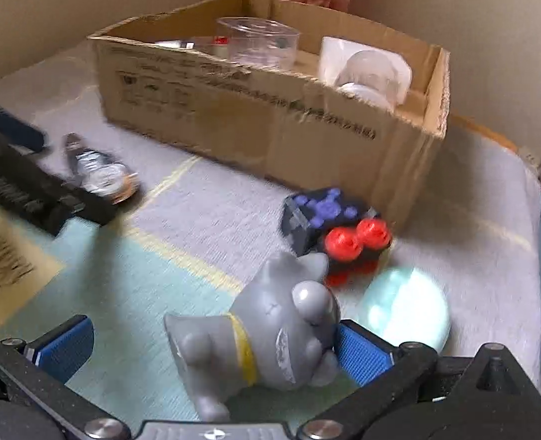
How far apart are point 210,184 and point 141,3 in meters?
0.509

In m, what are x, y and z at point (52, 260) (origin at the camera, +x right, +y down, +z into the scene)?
(-0.124, 0.023, 0.185)

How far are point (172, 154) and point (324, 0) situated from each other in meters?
0.678

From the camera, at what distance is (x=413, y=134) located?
0.619 ft

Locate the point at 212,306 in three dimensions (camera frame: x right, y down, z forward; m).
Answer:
(-0.029, 0.044, 0.184)

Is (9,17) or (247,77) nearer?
(247,77)

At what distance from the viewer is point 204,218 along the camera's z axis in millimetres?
226

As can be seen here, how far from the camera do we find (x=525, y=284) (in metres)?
0.228

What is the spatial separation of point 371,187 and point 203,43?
0.585ft

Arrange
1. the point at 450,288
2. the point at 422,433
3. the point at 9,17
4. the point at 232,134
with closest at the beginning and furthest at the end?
the point at 422,433 < the point at 450,288 < the point at 232,134 < the point at 9,17

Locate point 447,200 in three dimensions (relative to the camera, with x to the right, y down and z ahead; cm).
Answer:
(14.6, -1.7, 27.9)

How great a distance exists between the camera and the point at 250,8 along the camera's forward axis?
16.17 inches

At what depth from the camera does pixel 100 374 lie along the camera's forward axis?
0.147 meters

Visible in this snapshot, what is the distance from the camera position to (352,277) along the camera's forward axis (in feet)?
0.682

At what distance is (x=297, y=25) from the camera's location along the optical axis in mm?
406

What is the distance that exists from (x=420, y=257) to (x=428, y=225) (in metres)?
0.035

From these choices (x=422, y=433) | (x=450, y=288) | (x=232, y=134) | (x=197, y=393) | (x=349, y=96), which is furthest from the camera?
(x=232, y=134)

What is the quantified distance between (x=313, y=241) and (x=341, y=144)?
0.061m

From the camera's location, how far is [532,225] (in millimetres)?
282

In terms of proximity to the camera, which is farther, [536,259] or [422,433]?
[536,259]

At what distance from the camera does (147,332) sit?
16.7 cm

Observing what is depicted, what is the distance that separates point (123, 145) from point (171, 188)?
66 mm

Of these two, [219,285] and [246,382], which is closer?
[246,382]
